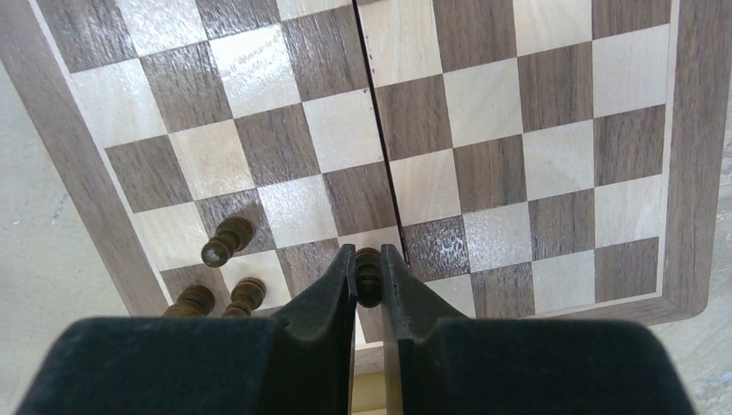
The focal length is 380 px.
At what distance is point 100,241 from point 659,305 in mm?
276

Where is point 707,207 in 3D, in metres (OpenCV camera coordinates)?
(0.153, -0.003, 0.170)

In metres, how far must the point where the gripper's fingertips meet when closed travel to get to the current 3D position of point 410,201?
0.033

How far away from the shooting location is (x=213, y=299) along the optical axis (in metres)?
0.185

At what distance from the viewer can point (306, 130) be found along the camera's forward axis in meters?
0.157

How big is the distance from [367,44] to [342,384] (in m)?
0.125

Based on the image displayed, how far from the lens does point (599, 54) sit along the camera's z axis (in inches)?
5.80

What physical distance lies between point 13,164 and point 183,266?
0.104 metres

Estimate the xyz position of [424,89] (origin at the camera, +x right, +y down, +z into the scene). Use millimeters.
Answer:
(21, -50, 152)

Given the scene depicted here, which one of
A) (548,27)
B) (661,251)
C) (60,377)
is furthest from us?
(661,251)

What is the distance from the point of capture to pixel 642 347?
0.032 m

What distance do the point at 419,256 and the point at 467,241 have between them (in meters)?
0.023

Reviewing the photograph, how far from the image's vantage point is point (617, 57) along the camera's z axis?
148mm

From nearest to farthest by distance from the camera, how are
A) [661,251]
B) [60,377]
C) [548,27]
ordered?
[60,377], [548,27], [661,251]

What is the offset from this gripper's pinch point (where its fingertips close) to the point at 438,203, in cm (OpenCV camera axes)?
(3.1, -2.0, 1.8)

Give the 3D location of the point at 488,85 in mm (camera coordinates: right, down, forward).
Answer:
(47, -52, 151)

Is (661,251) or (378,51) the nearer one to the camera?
(378,51)

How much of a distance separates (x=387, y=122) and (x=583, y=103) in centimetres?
8.2

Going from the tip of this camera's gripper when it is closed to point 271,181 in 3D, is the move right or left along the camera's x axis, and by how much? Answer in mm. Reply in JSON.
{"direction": "left", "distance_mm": 43}

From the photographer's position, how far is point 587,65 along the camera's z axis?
0.149 metres

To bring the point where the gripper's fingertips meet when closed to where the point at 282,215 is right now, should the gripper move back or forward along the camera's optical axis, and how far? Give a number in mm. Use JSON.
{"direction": "forward", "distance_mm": 21}

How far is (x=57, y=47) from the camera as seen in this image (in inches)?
5.78

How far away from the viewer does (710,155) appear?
0.162 m

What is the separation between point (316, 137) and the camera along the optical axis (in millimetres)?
158

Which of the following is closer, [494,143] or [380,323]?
[494,143]

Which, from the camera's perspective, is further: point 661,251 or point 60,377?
point 661,251

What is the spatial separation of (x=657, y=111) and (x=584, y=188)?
0.135 ft
